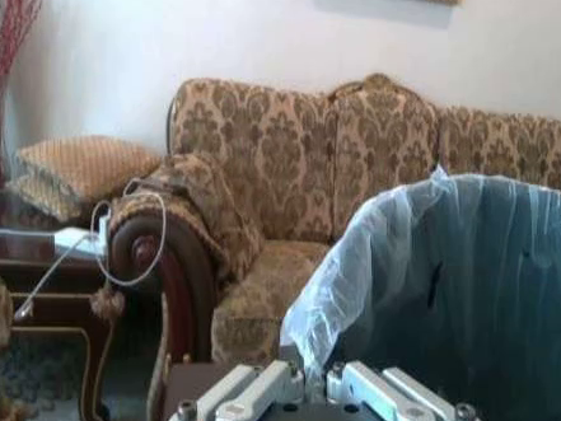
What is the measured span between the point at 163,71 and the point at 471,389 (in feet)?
6.632

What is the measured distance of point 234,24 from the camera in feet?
6.837

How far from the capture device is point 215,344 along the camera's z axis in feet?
4.358

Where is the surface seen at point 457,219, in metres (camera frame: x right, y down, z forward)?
(0.109, 0.004, 0.250)

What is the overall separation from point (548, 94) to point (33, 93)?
2780 mm

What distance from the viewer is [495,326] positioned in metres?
0.273

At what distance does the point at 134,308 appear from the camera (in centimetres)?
134.9

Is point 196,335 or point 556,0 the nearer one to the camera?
point 196,335

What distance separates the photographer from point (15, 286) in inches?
51.69

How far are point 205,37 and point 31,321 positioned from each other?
4.081 feet

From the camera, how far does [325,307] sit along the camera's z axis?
0.660 ft

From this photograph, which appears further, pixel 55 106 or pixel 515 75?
pixel 515 75

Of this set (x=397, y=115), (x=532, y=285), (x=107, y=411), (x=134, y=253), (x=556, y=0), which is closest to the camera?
(x=532, y=285)

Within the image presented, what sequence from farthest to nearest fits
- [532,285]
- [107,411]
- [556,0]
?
1. [556,0]
2. [107,411]
3. [532,285]

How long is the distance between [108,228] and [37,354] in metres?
0.717

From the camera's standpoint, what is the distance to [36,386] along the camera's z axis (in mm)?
1593

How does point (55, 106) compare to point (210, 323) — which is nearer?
point (210, 323)

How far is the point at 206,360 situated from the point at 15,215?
0.873 m

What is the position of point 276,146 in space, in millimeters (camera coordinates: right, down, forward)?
(-15, -218, 1885)

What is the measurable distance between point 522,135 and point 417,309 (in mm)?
2152

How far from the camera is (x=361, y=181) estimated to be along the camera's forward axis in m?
1.961

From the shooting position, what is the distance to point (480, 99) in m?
2.321

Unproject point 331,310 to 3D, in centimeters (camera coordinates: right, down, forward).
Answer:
(2.5, 3.6, 20.0)
